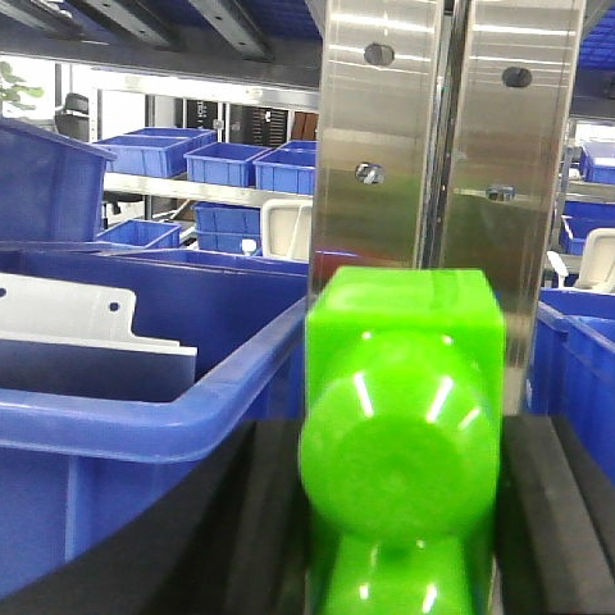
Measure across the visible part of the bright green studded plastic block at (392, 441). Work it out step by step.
Real span ≈ 2.9 cm
Opposite edges: (302, 438), (499, 446)
Span in pixels = √((499 − 302)² + (446 − 438)²) = 197 px
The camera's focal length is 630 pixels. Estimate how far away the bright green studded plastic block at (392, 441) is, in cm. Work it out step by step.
Distance = focal length × real span / span in pixels = 630 × 2.9 / 197 = 9.3 cm
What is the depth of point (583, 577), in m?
0.072
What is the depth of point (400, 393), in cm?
8.7
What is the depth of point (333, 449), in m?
0.087
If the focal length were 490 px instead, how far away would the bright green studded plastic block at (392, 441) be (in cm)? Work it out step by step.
Distance = focal length × real span / span in pixels = 490 × 2.9 / 197 = 7.2 cm
